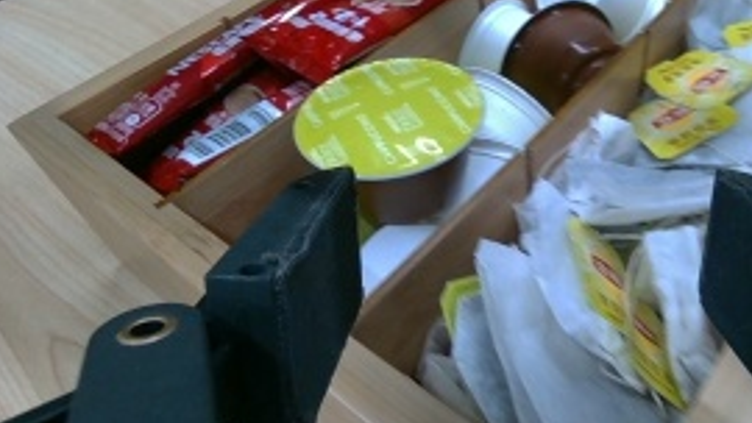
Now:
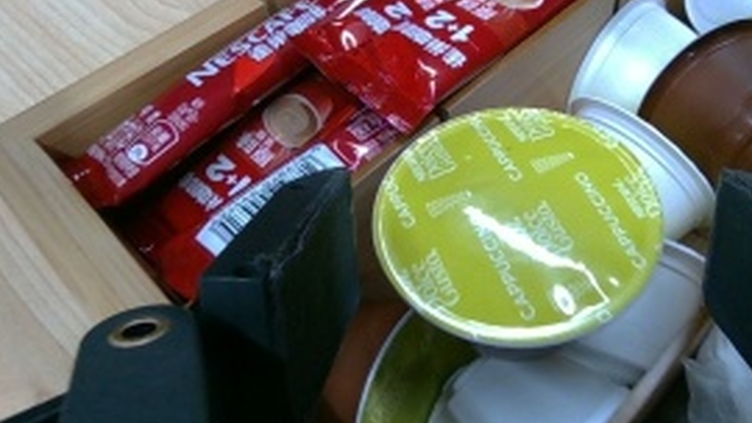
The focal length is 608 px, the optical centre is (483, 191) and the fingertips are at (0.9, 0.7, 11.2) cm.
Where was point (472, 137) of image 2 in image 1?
[362, 76]
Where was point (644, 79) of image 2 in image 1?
[503, 49]
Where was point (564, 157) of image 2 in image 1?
[422, 80]
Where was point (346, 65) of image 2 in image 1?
[279, 49]
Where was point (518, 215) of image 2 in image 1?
[389, 112]
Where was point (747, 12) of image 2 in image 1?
out of view
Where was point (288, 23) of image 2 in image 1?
[239, 31]
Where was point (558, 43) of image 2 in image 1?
[436, 27]
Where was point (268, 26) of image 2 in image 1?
[225, 34]
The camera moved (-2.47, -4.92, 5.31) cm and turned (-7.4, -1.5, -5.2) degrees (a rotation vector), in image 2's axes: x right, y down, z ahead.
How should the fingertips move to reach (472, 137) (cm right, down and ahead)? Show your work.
Match in image 1: (362, 76)
Lens distortion: small
Without the rotation = (362, 76) rotated by (7.4, 1.5, 5.2) degrees = (389, -17)
Shift in y = -17 - 137 = -154 px
Pixels from centre = -17 - 191 = -208 px
Depth = (focal length * move down - pixels from centre * move ahead) / shift = (608 * (-4.92) - (-208) * 5.31) / (-154) = (-2991.36 - (-1104.48)) / (-154) = -1886.88 / (-154) = 12.3 cm
Right of the camera = (x - centre x) * depth / focal length = (472 - 483) * 12.3 / 608 = -0.2 cm
Down from the camera = (y - centre y) * depth / focal length = (137 - 191) * 12.3 / 608 = -1.1 cm
From the fingertips = (right, down, depth) - fingertips = (-0.2, -1.1, 12.3) - (0.9, 0.7, 11.2) = (-1.1, -1.8, 1.1) cm
Would the fingertips close on that exact spot? no
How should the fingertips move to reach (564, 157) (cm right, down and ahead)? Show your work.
Match in image 1: (422, 80)
Lens distortion: small
Without the rotation = (422, 80) rotated by (7.4, 1.5, 5.2) degrees = (451, -8)
Shift in y = -8 - 157 = -165 px
Pixels from centre = -8 - 191 = -199 px
Depth = (focal length * move down - pixels from centre * move ahead) / shift = (608 * (-4.92) - (-199) * 5.31) / (-165) = (-2991.36 - (-1056.69)) / (-165) = -1934.67 / (-165) = 11.7 cm
Right of the camera = (x - centre x) * depth / focal length = (564 - 483) * 11.7 / 608 = 1.6 cm
Down from the camera = (y - centre y) * depth / focal length = (157 - 191) * 11.7 / 608 = -0.7 cm
From the fingertips = (right, down, depth) - fingertips = (1.6, -0.7, 11.7) - (0.9, 0.7, 11.2) = (0.7, -1.4, 0.5) cm
Would the fingertips close on that exact spot? maybe
